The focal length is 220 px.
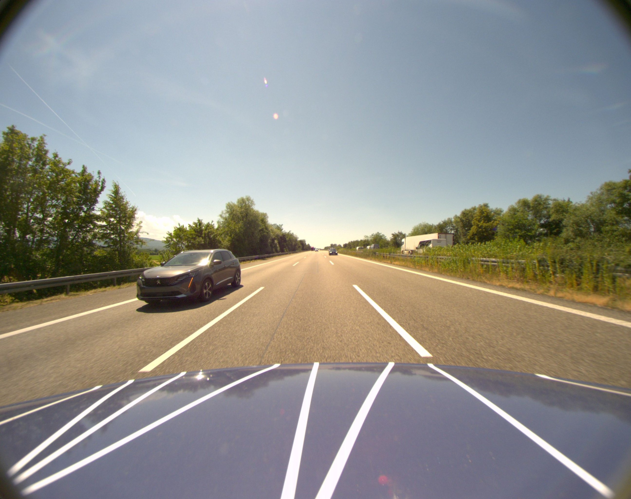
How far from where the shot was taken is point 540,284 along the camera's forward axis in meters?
7.03

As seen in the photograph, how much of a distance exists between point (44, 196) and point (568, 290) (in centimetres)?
2142

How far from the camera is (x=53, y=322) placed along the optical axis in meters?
5.71

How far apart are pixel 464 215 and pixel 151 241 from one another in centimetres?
5252

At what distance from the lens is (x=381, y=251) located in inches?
1099

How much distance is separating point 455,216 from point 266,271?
50076 mm

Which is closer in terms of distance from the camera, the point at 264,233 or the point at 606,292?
the point at 606,292

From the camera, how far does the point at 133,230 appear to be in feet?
53.4

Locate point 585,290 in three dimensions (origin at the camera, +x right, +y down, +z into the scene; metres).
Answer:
(7.26, 1.02, 5.98)

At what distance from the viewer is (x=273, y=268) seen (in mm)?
19121

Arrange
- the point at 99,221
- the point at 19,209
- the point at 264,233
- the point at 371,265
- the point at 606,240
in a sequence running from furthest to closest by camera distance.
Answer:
1. the point at 264,233
2. the point at 606,240
3. the point at 371,265
4. the point at 99,221
5. the point at 19,209

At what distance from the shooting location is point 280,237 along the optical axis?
2916 inches

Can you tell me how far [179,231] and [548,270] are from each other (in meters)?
27.6

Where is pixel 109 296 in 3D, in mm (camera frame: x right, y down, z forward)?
(-8296, 1796, 8887)

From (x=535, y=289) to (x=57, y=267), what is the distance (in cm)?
2120

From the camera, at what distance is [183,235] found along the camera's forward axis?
79.4ft

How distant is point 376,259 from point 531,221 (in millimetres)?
25631

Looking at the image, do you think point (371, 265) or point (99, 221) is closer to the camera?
point (99, 221)

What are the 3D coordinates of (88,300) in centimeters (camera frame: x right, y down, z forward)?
(-867, 183, 842)

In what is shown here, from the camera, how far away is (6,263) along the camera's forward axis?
30.2 ft

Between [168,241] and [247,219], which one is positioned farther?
[247,219]

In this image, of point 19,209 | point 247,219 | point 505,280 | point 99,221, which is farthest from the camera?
point 247,219

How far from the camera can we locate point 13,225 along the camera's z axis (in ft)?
32.1
